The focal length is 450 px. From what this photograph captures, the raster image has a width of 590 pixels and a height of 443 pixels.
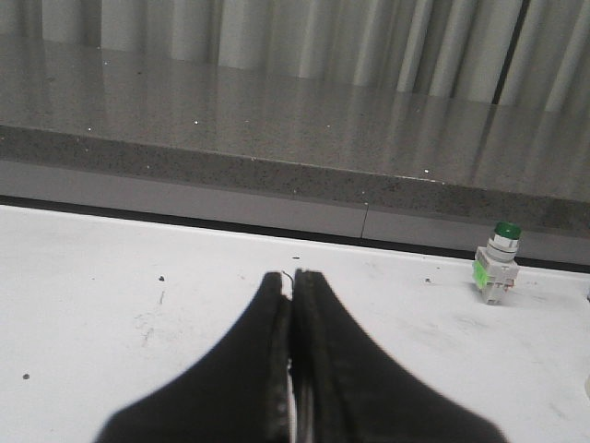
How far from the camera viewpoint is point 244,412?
6.1 centimetres

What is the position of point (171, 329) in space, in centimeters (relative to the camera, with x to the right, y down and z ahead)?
(-10.1, 10.5, 36.9)

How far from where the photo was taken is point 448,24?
105.4 centimetres

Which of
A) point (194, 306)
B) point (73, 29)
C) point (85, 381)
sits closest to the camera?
point (85, 381)

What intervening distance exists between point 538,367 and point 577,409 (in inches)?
1.75

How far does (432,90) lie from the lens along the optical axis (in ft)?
3.640

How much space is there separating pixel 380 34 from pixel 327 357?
42.62 inches

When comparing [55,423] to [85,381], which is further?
[85,381]

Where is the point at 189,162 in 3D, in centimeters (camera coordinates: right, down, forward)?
(-11.8, -4.2, 50.1)

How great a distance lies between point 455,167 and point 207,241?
1.037ft

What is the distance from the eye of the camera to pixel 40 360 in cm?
32.3

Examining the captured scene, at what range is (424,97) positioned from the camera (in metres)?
1.054

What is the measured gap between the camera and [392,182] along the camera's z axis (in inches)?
20.04

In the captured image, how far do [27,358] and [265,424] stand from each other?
332 mm

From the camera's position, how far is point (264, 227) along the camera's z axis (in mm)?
545

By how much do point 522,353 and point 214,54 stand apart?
0.941 meters

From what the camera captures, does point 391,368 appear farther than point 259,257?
No

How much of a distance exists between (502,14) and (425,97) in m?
0.245

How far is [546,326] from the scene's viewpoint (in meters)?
0.446

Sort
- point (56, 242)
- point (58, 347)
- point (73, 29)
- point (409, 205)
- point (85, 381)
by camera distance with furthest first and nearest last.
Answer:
point (73, 29)
point (409, 205)
point (56, 242)
point (58, 347)
point (85, 381)

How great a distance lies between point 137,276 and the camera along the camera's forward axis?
0.429 meters

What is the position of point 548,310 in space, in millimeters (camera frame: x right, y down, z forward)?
(261, 113, 472)

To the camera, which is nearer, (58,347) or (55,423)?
(55,423)
